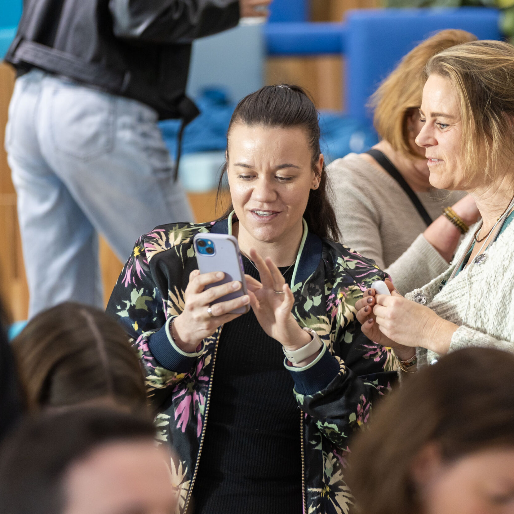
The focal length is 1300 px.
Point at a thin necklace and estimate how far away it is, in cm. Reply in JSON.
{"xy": [498, 223], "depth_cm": 228.8}
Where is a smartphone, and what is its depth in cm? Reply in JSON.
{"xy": [221, 262], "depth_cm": 207.2}
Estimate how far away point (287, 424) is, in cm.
222.7
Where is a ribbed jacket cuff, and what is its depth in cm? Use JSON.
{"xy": [170, 351], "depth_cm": 213.0}
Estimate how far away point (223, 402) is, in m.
2.238
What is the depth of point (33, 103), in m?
2.863
